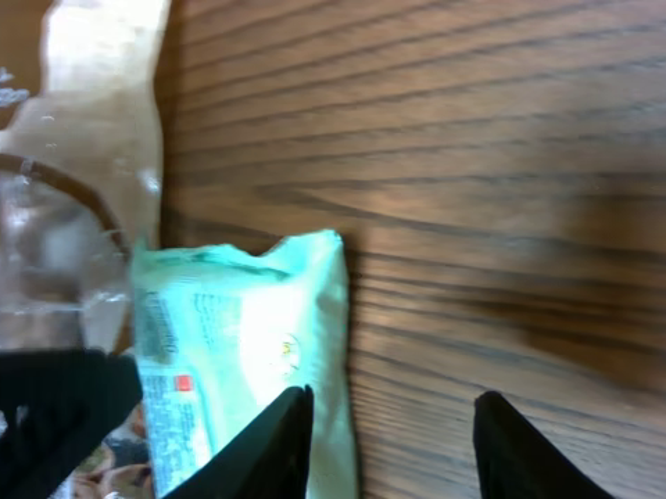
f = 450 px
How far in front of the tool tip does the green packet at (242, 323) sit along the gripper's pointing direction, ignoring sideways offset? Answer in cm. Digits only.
3.0
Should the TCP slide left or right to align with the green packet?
left
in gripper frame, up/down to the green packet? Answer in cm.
up 0.2
